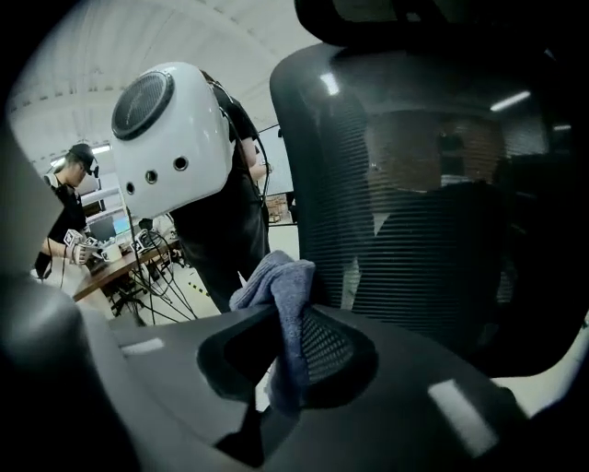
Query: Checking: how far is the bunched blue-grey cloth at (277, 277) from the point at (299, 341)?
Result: 5.6 cm
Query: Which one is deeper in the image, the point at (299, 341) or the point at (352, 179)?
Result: the point at (352, 179)
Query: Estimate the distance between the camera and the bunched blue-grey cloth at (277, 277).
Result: 9.7 cm
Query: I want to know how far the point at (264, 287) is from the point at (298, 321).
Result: 3.7 cm
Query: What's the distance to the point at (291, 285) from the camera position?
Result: 9.7 cm
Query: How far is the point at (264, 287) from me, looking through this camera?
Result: 9.8 cm
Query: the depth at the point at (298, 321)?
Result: 9.4 cm
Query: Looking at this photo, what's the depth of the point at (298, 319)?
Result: 9.4 cm
